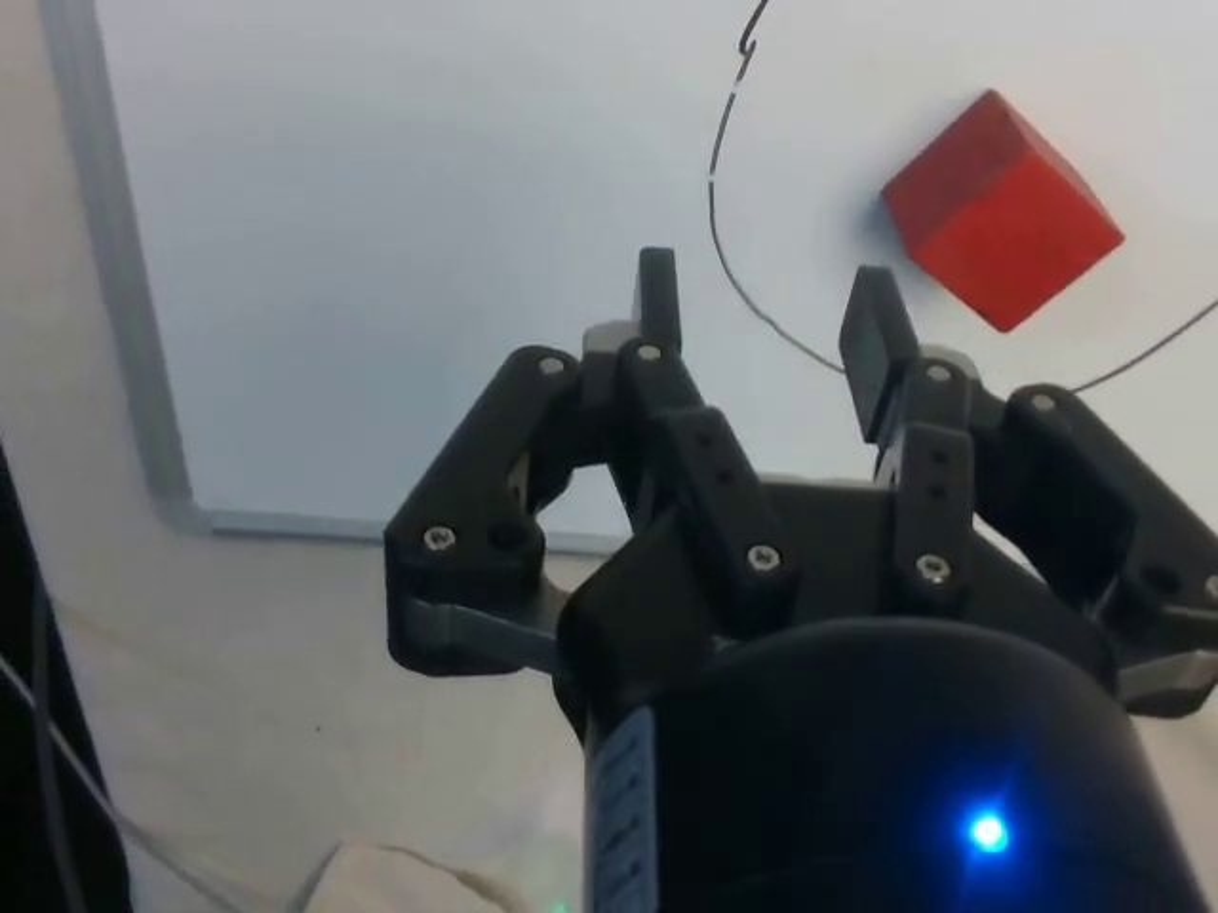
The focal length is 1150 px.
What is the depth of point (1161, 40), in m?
0.385
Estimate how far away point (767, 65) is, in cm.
39.1
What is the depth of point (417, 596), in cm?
15.8
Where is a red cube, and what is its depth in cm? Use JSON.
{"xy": [992, 210], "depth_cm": 37.0}
